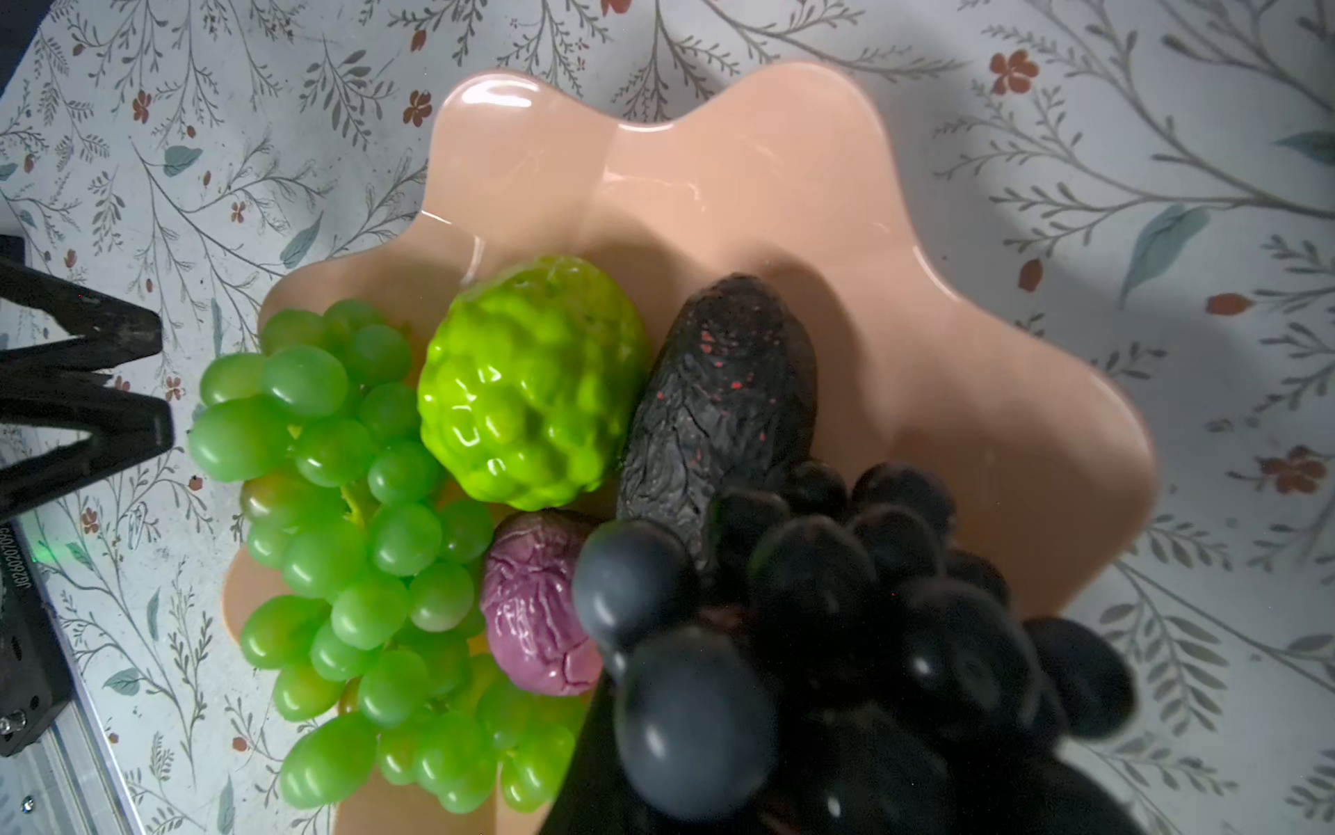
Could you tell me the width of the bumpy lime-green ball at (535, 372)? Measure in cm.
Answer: roughly 5.6 cm
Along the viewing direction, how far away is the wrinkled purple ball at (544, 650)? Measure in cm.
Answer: roughly 13.4 cm
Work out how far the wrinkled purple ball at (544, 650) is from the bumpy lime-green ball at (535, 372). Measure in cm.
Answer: roughly 7.5 cm
